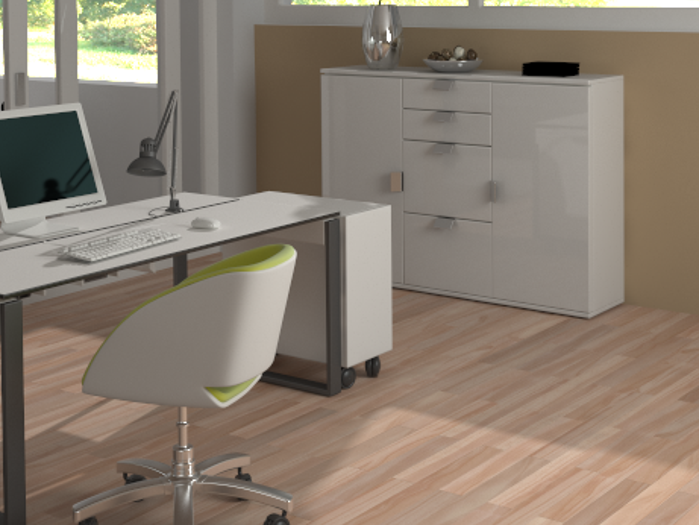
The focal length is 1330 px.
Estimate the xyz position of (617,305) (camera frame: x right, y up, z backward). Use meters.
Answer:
(1.27, -0.19, -6.51)

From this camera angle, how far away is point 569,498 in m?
4.22

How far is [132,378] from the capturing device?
12.3 feet

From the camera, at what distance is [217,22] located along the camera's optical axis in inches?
295

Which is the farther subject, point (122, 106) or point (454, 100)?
point (122, 106)

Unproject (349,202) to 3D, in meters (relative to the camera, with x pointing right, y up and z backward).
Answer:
(0.00, 0.24, -5.36)

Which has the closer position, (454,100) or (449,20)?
(454,100)

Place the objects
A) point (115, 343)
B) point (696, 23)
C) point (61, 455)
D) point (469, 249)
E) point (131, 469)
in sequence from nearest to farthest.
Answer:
point (115, 343) → point (131, 469) → point (61, 455) → point (696, 23) → point (469, 249)

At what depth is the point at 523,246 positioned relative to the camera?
6369 millimetres

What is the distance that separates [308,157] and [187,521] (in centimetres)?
400

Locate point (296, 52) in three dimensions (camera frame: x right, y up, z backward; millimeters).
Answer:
(-297, 1171, -7425)

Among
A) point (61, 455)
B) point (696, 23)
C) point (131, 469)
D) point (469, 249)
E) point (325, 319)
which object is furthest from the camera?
point (469, 249)

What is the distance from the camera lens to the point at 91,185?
15.7 ft

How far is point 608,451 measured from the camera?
461 cm

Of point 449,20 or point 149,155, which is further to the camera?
point 449,20

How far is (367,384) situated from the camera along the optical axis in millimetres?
5324

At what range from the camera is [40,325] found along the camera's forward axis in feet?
20.3

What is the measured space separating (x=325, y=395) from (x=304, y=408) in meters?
0.18

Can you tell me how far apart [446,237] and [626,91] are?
1.12m

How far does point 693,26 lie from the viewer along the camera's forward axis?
6.15 m

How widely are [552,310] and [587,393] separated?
1.17 meters

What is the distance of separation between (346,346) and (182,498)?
57.4 inches

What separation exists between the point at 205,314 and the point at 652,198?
327cm
